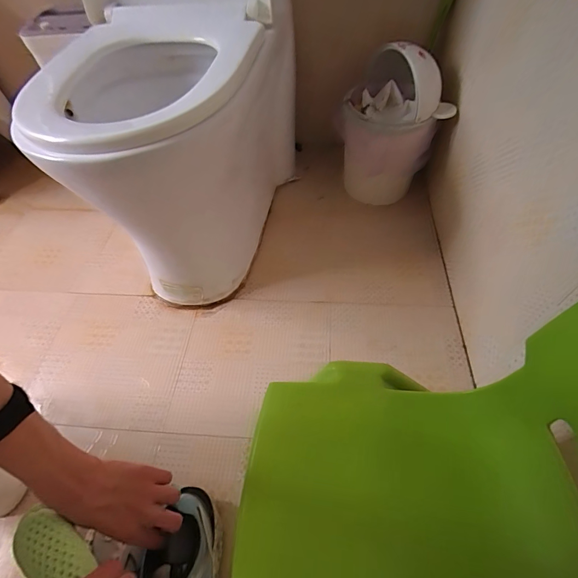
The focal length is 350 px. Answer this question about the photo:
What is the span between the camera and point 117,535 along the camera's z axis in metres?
0.404

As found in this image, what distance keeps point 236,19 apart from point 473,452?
0.729m

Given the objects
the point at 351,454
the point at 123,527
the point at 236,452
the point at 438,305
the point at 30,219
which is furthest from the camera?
the point at 30,219

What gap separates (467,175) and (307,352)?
1.564ft

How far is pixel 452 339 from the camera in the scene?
68.9 cm

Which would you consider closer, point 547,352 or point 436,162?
point 547,352

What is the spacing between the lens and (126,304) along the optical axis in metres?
0.785

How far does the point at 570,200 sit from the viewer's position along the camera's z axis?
41.2 centimetres

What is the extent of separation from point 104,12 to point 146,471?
78.8 cm

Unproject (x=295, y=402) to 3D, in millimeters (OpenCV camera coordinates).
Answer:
(8, 126, 387)

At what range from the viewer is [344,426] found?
373 mm

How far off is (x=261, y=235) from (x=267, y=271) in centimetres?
11.5

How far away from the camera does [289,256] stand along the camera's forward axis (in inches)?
33.65

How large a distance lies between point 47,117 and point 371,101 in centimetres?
63.2

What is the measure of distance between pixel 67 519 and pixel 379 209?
0.860 meters

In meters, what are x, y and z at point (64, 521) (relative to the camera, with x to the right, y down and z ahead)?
(-0.246, 0.255, 0.382)

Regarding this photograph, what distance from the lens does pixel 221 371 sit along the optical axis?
0.682 metres

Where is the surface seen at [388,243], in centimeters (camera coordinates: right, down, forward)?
(24.3, -11.2, 85.5)

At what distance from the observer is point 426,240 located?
844mm

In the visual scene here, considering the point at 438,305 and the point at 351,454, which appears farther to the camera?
the point at 438,305

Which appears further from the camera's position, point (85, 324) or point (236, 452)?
point (85, 324)

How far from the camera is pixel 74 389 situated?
66.5cm

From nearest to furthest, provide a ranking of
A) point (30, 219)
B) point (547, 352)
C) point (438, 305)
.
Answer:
point (547, 352) → point (438, 305) → point (30, 219)
